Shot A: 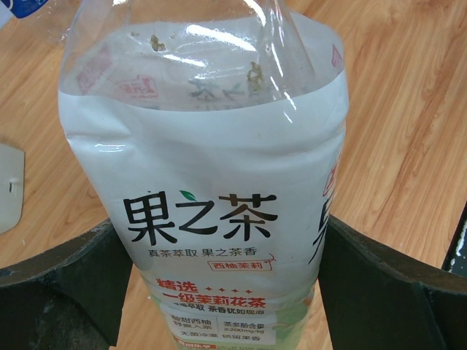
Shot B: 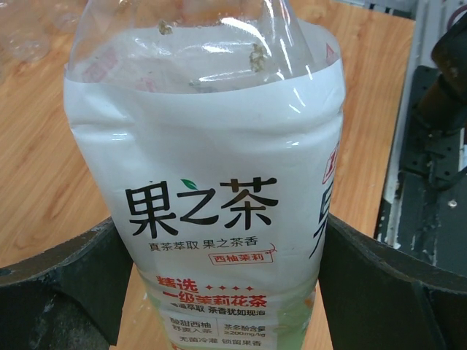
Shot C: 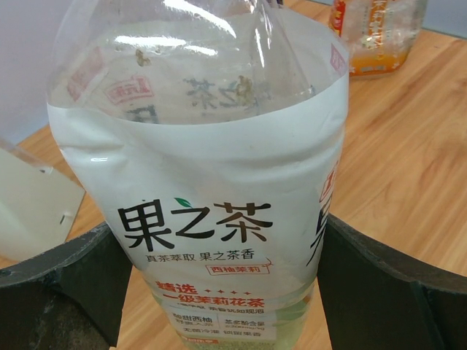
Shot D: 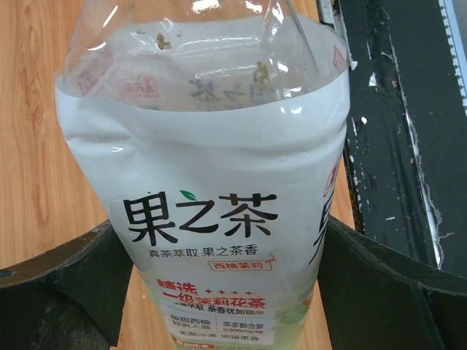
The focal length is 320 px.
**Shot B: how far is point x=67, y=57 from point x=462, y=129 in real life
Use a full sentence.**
The 3D distance between point x=462, y=129 and point x=67, y=57 comes to 60.0 centimetres.

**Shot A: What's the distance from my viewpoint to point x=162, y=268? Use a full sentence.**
The distance from the camera to point x=162, y=268 is 11.0 centimetres.

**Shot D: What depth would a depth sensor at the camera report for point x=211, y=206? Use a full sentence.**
Seen from the camera, point x=211, y=206 lies at a depth of 8.9 centimetres.

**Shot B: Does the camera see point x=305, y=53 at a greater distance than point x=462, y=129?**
no

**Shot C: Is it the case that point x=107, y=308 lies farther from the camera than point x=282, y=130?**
yes

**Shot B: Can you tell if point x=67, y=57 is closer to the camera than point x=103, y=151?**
no

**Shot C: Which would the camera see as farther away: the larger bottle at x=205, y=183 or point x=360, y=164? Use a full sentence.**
Comparing the larger bottle at x=205, y=183 with point x=360, y=164, the object at greater depth is point x=360, y=164.

